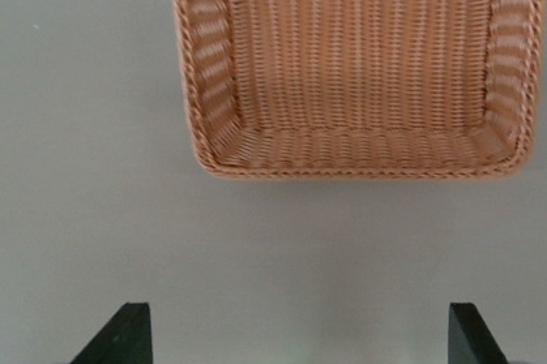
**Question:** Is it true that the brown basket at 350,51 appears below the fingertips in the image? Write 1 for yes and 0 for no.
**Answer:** 0

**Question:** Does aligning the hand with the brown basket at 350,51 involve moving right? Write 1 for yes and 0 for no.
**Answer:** 1

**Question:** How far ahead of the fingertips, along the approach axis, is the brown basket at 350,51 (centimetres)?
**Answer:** 38.4

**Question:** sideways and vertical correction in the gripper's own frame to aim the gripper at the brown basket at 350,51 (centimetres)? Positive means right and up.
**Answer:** [2.8, 10.5]

